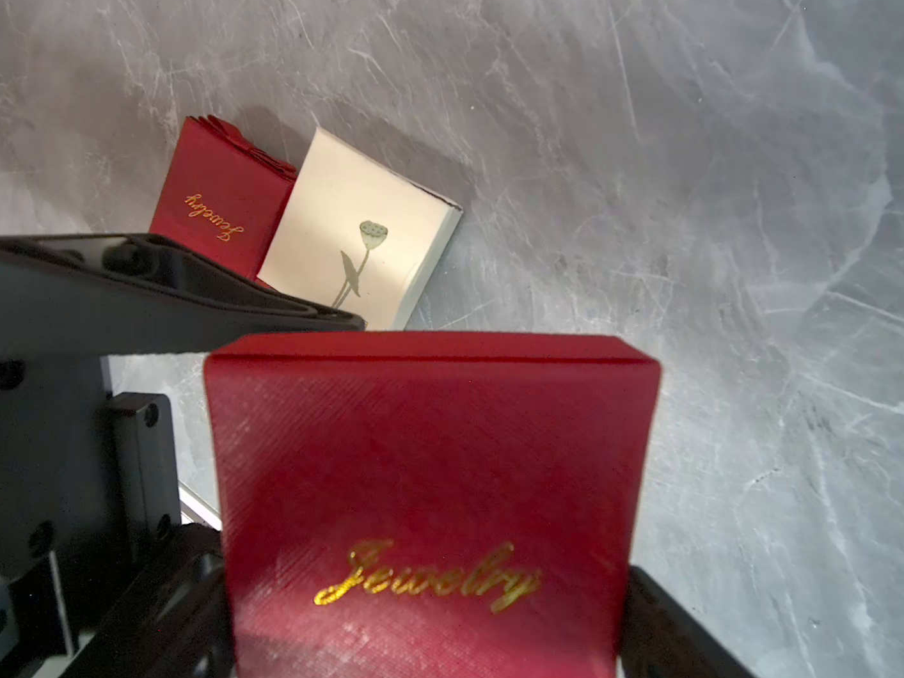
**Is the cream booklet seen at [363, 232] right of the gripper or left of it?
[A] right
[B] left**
B

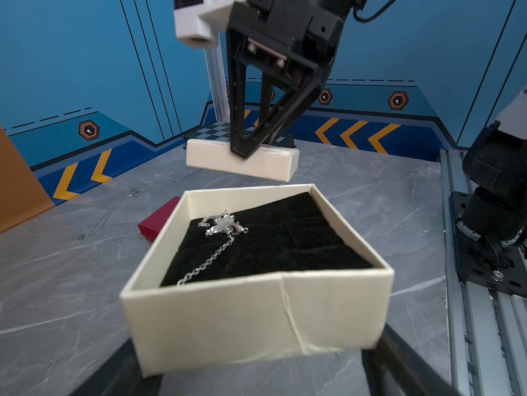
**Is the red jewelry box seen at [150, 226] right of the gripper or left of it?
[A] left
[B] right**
A

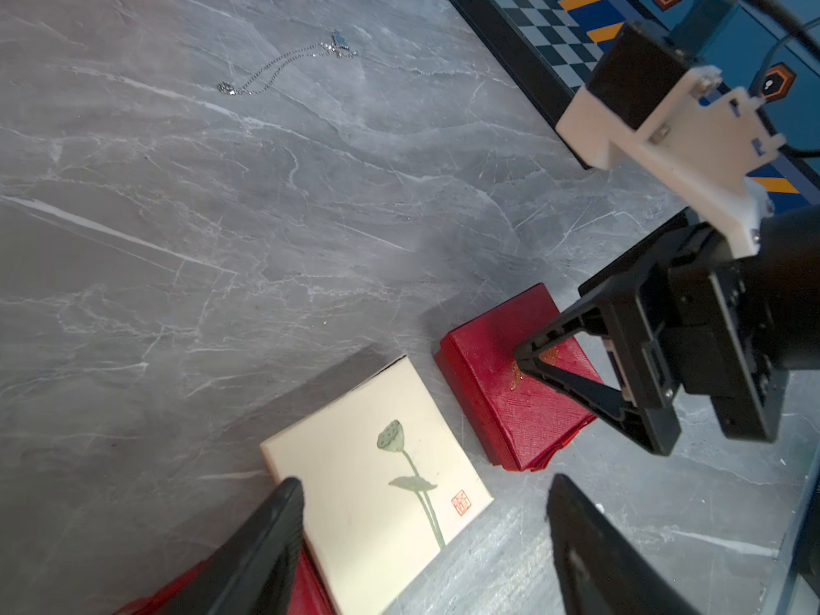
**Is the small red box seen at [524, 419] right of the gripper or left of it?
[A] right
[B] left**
A

